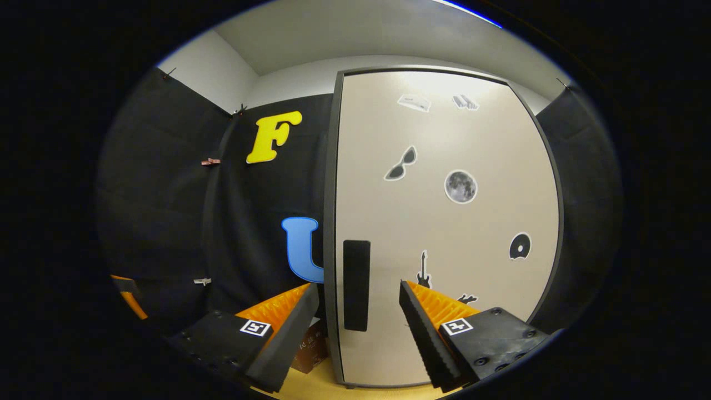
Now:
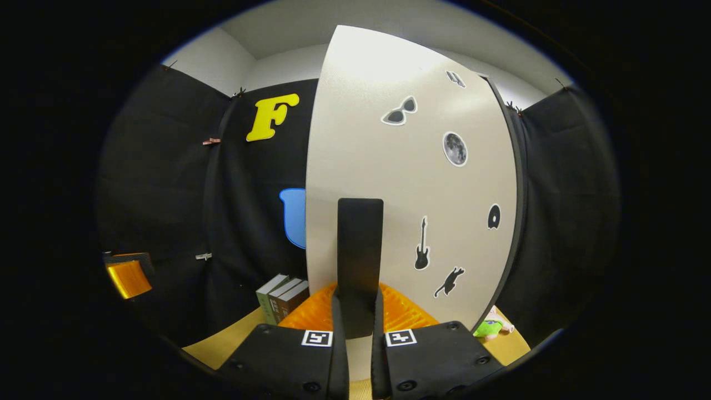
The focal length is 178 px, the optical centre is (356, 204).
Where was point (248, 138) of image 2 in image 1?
[248, 159]
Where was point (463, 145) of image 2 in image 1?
[471, 180]
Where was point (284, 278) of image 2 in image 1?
hidden
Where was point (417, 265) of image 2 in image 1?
hidden
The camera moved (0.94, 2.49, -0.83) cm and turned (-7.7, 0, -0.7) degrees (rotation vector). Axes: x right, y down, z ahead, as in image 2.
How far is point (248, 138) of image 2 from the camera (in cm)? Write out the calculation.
Match in image 1: (248, 159)
Lens distortion: too large to triangulate
Depth by eye ≈ 54.1 cm
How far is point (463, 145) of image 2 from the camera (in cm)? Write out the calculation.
Match in image 1: (471, 180)
Lens distortion: too large to triangulate
Depth by eye ≈ 15.1 cm
